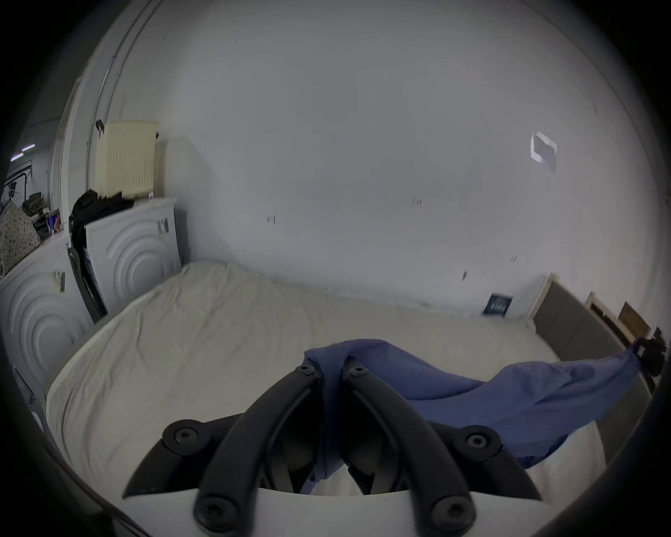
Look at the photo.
How far away does the spot at (x=331, y=233) sit from the point where this was shot (cm)? Roughly is fine. Number only.

89

Estimate, in the real 3D scene, the distance from the spot at (x=259, y=233) to the spot at (x=432, y=148). (in cm) Roughly is fine. Number only.

90

Any idea how far the spot at (x=331, y=233) is from the spot at (x=385, y=232) (cm)? Roughly is fine. Number only.

24

What's the distance from my viewpoint to the spot at (x=215, y=385) (cm)? Roughly is fine. Number only.

38

